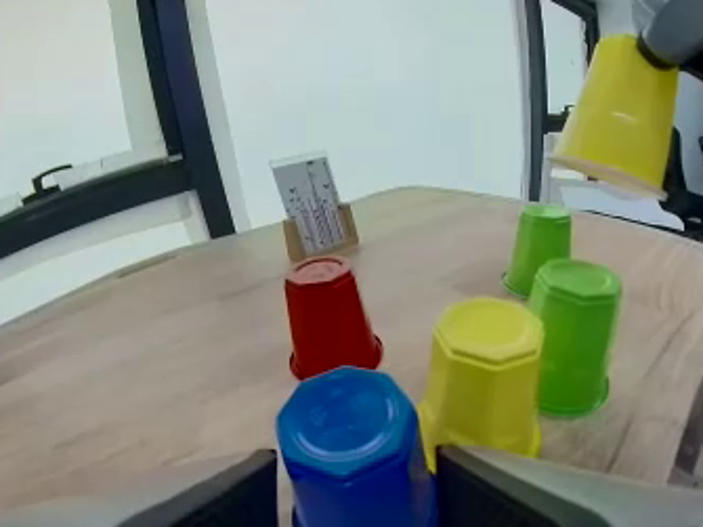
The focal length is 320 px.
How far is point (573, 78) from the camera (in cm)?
159.0
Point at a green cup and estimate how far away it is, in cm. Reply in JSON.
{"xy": [576, 299], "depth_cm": 14.3}
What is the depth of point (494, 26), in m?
1.18
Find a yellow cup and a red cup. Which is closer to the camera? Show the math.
Yellow cup: at (481, 387), depth ≈ 12.0 cm
Red cup: at (328, 320), depth ≈ 20.1 cm
Compare the depths: 12.0 < 20.1
Closer to the camera: yellow cup
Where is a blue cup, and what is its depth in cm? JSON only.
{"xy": [366, 507], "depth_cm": 8.4}
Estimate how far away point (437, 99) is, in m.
1.17
